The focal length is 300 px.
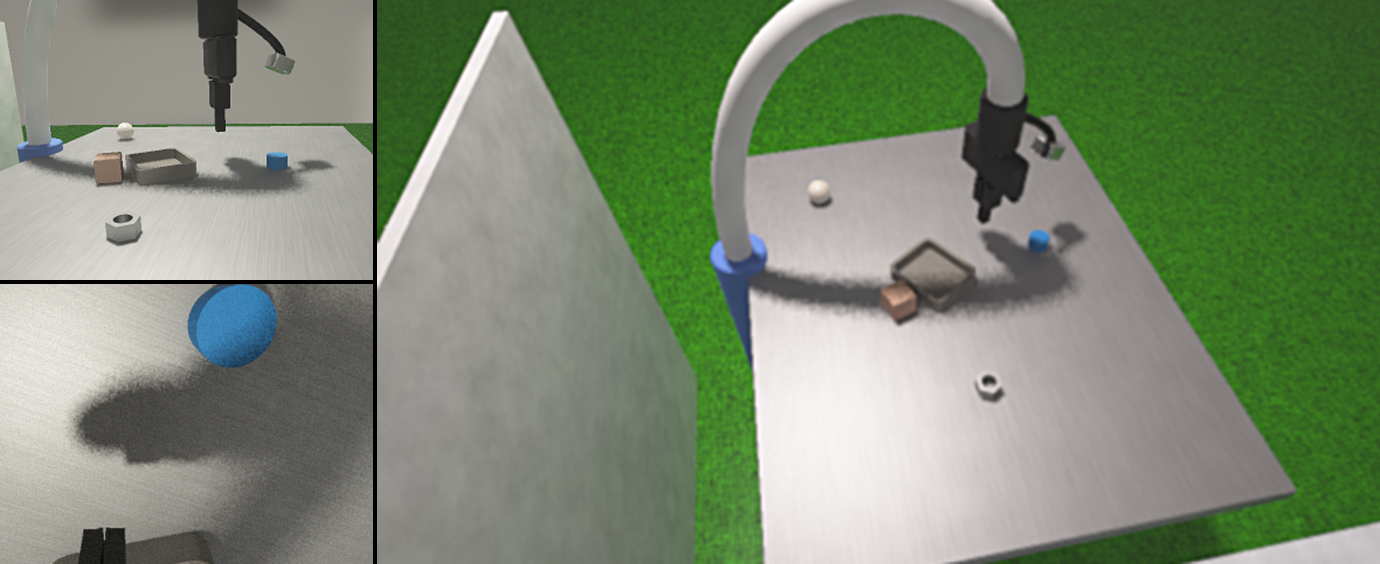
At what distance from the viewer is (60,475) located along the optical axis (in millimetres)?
165

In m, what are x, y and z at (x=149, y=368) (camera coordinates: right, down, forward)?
(-0.019, -0.028, 0.149)

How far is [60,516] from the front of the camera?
0.581 feet

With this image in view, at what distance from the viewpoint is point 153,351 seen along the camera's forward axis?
0.15 meters

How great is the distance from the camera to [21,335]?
0.13 metres

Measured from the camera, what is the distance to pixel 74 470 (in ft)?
0.54

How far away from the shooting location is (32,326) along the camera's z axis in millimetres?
130

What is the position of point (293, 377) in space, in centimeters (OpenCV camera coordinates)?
(5.3, -2.4, 16.6)

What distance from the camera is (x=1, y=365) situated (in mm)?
134

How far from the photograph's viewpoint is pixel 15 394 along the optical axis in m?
0.14

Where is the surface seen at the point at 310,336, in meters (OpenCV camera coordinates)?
(0.058, -0.042, 0.158)

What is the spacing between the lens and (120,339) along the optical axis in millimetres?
141
